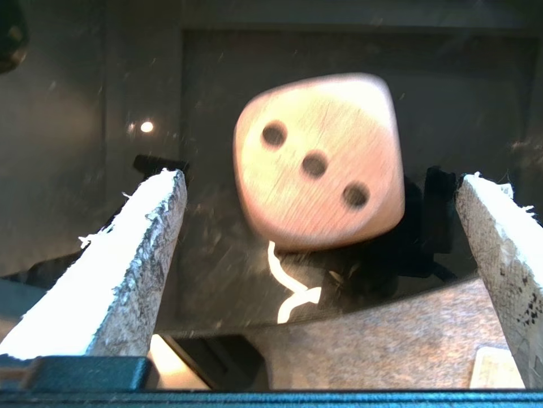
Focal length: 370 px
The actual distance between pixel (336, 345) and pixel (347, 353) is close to 0.023 metres.
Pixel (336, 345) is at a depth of 0.613 metres.
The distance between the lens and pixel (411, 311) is 0.581 metres.
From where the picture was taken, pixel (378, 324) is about 0.593 metres away.
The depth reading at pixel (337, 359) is 0.614 metres.
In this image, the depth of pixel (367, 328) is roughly 0.598 metres.
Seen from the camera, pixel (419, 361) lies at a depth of 0.584 metres.
